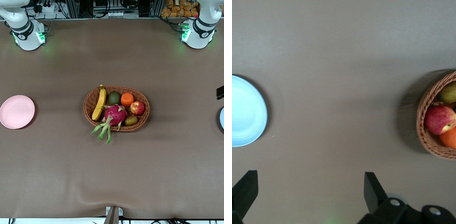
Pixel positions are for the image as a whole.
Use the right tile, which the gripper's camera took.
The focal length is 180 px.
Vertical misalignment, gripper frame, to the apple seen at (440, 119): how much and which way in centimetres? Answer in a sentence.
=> I'd say 2.6 cm up.
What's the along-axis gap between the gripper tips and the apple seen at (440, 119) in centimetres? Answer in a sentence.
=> I'd say 26.5 cm.
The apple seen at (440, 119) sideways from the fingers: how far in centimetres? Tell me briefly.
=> 29.0 cm to the right, roughly.
